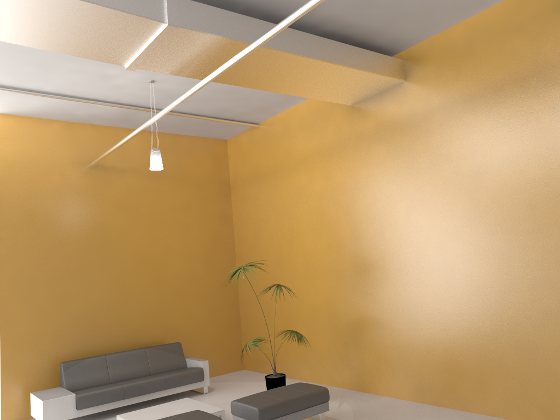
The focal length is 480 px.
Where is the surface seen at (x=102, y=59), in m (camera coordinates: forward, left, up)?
(4.82, 1.76, 1.49)

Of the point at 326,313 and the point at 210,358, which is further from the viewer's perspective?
the point at 210,358

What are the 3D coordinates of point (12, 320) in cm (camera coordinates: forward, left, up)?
(699, 385, -159)

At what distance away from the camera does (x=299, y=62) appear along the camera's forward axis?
5350 mm

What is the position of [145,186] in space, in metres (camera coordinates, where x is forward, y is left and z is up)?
(8.54, 2.37, 0.41)

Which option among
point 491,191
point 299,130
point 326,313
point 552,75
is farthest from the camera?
point 299,130

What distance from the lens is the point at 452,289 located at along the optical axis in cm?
575

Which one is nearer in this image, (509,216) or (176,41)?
(176,41)

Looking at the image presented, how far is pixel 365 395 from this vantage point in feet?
21.9

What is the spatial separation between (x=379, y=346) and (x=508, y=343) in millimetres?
1842

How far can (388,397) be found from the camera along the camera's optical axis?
254 inches

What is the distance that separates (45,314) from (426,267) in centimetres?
554

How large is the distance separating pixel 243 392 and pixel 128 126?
4.83m

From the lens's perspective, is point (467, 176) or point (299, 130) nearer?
point (467, 176)

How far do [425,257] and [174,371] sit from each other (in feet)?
13.8

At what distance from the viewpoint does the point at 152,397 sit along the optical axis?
276 inches

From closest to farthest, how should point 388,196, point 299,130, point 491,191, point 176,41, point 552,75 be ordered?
point 176,41
point 552,75
point 491,191
point 388,196
point 299,130

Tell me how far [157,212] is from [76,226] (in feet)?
4.60

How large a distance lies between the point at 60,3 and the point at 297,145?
4.70 metres

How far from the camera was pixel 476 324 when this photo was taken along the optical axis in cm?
551

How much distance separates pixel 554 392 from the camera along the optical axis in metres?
4.84

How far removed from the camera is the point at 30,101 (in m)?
6.96

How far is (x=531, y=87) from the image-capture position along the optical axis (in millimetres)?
5050
